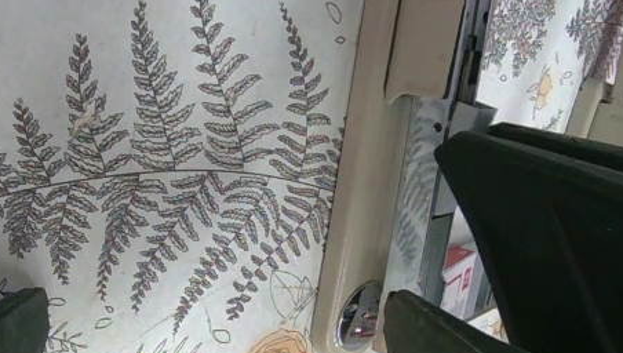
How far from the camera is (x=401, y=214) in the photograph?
20.9 cm

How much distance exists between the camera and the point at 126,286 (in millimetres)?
158

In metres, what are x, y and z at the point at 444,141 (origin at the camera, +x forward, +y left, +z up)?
(0.188, -0.039, 0.010)

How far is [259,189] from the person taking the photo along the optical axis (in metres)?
0.186

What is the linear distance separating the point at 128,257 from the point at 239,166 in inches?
1.69

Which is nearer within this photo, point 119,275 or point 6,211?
point 6,211

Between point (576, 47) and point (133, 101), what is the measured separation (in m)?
0.246

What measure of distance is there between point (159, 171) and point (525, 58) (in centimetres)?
19.2

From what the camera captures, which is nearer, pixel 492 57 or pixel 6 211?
pixel 6 211

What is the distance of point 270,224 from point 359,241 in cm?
3.8

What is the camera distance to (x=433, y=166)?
20.4cm

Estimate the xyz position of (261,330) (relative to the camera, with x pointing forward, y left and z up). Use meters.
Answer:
(0.204, 0.018, -0.054)

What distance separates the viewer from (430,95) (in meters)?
0.191

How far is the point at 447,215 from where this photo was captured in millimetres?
214

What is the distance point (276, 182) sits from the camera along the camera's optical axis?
0.191 metres

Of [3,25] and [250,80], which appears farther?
[250,80]

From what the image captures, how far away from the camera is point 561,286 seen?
0.165 m

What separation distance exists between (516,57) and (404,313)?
0.175 m

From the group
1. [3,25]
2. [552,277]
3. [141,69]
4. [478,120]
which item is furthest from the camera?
[478,120]

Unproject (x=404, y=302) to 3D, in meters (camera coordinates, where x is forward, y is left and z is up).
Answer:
(0.138, -0.021, -0.029)

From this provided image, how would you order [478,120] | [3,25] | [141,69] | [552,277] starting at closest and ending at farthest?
[3,25]
[141,69]
[552,277]
[478,120]

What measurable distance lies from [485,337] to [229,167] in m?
0.090

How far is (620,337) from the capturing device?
0.510ft
